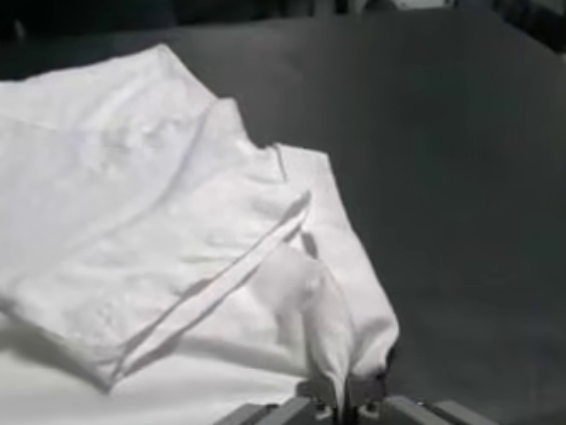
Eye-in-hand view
camera to the point at [510, 192] distance pls
In cm, please. Leave out the unit. 30.9
Would you say the point at [565, 333] lies more than 10 cm from where the camera is? Yes.
Quick sanity check: the point at [541, 190] more than 40 cm out from the camera? No.
The point at [554, 314] from the point at [498, 221], distance? In cm, please. Leave out the unit. 6.3
Quick one: depth of the point at [444, 246]? In cm, please. Leave out the unit. 27.8
Between the point at [444, 246] and the point at [510, 192], how far is it? In cm, please. Leave out the unit. 6.3
